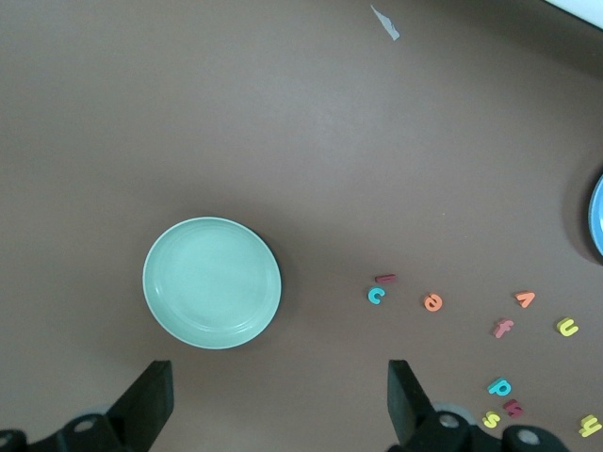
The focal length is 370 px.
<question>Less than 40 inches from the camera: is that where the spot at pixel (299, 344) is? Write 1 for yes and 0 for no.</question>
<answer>1</answer>
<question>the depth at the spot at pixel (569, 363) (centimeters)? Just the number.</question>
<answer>56.1</answer>
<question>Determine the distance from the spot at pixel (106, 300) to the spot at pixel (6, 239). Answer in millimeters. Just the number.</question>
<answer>170</answer>
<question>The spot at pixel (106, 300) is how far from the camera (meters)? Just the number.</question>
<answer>0.553</answer>
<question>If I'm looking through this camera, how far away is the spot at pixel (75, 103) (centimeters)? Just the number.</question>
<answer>49.9</answer>
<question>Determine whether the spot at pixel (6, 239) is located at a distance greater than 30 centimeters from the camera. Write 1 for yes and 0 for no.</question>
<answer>1</answer>
